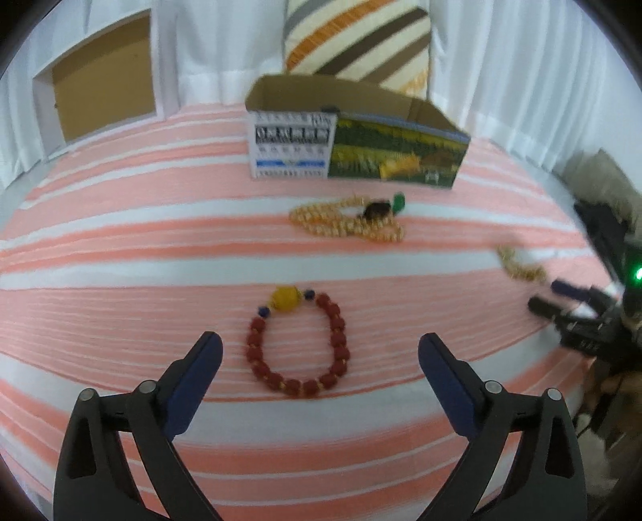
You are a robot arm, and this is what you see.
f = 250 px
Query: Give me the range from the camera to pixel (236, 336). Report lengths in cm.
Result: 14.5 cm
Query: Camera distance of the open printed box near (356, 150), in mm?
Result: 250 mm
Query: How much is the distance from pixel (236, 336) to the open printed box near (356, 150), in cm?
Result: 22.1 cm
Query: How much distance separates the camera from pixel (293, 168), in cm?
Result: 25.9 cm
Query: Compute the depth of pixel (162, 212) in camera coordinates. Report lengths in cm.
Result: 21.1 cm
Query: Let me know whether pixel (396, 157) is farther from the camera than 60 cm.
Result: no
